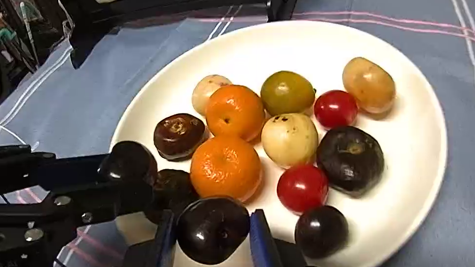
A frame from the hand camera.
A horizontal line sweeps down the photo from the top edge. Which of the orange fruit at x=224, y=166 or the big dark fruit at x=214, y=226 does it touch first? the orange fruit
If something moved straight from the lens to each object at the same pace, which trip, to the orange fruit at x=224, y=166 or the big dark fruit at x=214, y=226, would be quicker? the big dark fruit
